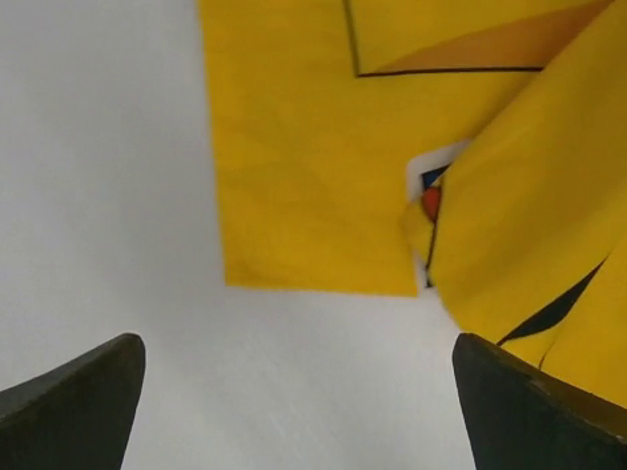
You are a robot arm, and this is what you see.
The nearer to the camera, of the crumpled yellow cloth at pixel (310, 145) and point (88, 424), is point (88, 424).
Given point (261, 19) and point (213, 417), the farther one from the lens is point (213, 417).
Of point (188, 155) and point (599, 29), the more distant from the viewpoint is point (188, 155).
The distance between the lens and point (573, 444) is 8.3 centimetres.
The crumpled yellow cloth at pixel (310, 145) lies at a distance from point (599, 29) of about 12.1 centimetres.
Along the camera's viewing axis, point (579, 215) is 18.1 centimetres out.
